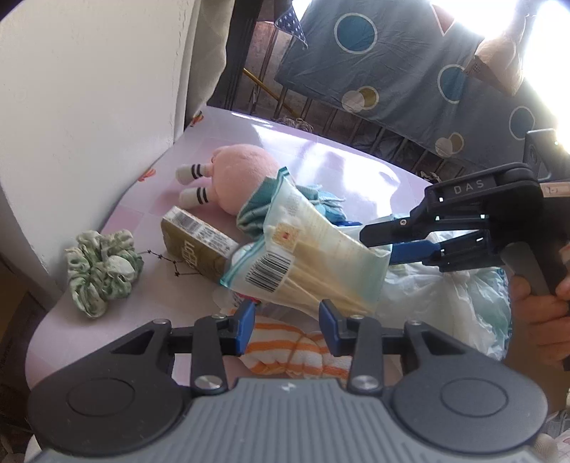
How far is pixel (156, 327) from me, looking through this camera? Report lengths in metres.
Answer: About 0.088 metres.
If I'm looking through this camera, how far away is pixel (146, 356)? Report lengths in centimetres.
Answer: About 6.8 centimetres.
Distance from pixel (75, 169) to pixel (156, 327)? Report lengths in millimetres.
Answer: About 199 millimetres.
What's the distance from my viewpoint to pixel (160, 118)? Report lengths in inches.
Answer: About 12.1 inches.
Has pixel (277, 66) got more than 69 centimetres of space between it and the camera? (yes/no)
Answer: Yes.
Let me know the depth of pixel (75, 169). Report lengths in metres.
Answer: About 0.179 metres.
